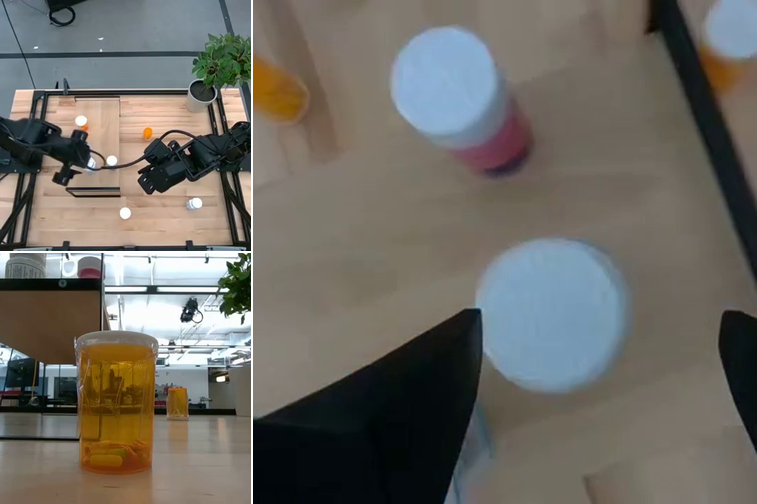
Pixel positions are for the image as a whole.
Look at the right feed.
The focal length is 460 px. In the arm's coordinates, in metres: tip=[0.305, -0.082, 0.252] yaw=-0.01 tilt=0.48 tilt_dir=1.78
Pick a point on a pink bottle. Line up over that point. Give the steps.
Pink bottle: pixel (461, 97)
Spot straight below the gripper: (612, 331)
Offset right in the image ≈ -0.051 m
Offset up in the image ≈ 0.079 m
Image right, in the arm's axes = (cos(yaw), sin(yaw)) = (cos(-0.01), sin(-0.01)) = (1.000, -0.010)
Image up, in the arm's axes = (-sin(yaw), cos(yaw)) = (0.010, 1.000)
Move = offset right × image right + offset up × image up = -0.051 × (1.000, -0.010) + 0.079 × (0.010, 1.000) = (-0.050, 0.080) m
Target = tip + move = (0.305, -0.082) + (-0.050, 0.080) = (0.255, -0.002) m
Length of the move = √((-0.050)² + 0.080²) = 0.094 m
Lined up to begin with (within 0.02 m)? 0.094 ≥ 0.02, so no
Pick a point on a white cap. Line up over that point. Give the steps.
White cap: pixel (553, 311)
Spot straight below the gripper: (612, 331)
Offset right in the image ≈ -0.016 m
Offset up in the image ≈ 0.006 m
Image right, in the arm's axes = (cos(yaw), sin(yaw)) = (cos(-0.01), sin(-0.01)) = (1.000, -0.010)
Image up, in the arm's axes = (-sin(yaw), cos(yaw)) = (0.010, 1.000)
Move = offset right × image right + offset up × image up = -0.016 × (1.000, -0.010) + 0.006 × (0.010, 1.000) = (-0.016, 0.006) m
Target = tip + move = (0.305, -0.082) + (-0.016, 0.006) = (0.289, -0.076) m
Length of the move = √((-0.016)² + 0.006²) = 0.017 m
Lined up to begin with (within 0.02 m)? 0.017 < 0.02, so yes
